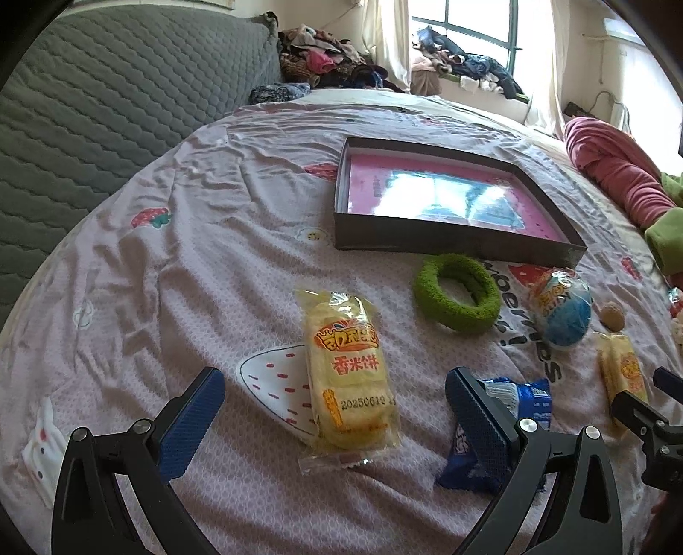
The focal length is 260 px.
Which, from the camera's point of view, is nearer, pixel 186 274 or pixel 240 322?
pixel 240 322

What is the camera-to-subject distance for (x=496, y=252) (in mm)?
223

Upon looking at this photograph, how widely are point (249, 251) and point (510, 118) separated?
122.58 inches

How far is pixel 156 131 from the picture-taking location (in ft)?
1.487

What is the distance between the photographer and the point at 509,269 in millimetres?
219

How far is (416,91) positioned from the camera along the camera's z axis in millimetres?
1830

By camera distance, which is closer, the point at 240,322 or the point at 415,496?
the point at 415,496

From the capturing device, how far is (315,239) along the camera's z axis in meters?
0.238

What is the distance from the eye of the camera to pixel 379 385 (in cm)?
11.8

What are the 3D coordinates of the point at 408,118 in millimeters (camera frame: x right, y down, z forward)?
(191, -468, 576)

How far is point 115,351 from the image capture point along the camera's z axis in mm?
147

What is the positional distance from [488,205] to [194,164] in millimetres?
466

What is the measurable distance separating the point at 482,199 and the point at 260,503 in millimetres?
384

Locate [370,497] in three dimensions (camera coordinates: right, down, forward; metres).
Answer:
(0.016, 0.099, 0.098)

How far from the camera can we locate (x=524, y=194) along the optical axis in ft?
1.052

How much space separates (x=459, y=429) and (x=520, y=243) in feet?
0.624

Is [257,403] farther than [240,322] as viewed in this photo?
No
